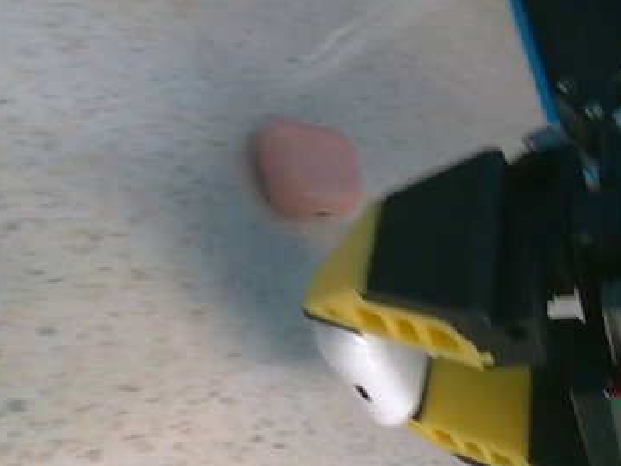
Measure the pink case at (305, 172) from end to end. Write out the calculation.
Actual span ≈ 4.6 cm
Endpoints: (298, 120), (312, 220)
Span in the image = √((312 − 298)² + (220 − 120)²) = 101 px
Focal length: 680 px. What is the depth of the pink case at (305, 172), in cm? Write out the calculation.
Distance = focal length × actual span ÷ span in the image = 680 × 4.6 ÷ 101 = 31.0 cm
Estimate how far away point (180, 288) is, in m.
0.26
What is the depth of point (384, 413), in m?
0.24
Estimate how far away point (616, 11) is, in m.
0.68
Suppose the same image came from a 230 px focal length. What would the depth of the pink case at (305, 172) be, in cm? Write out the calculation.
Distance = focal length × actual span ÷ span in the image = 230 × 4.6 ÷ 101 = 10.5 cm
